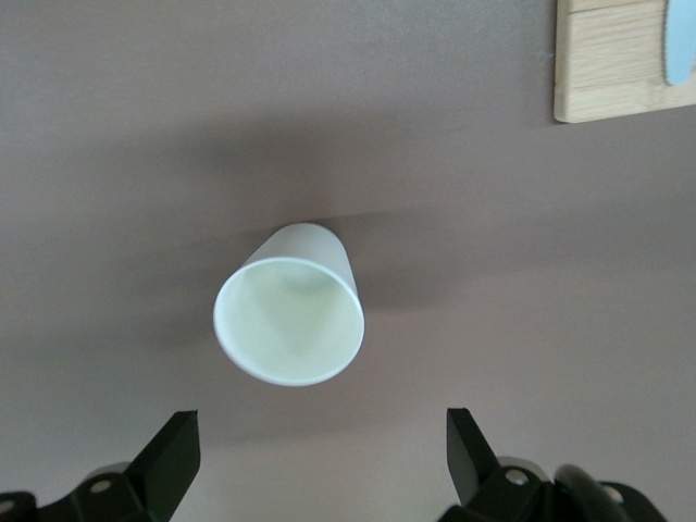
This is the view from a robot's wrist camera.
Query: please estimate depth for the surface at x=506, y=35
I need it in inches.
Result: 9.0 inches
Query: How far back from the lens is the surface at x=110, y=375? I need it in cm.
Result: 32.1 centimeters
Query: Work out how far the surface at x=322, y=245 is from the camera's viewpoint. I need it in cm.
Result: 23.3 centimeters
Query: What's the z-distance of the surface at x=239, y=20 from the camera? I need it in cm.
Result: 22.5 centimeters
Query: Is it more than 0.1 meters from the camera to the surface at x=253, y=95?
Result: yes
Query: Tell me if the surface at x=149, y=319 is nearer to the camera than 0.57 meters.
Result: yes
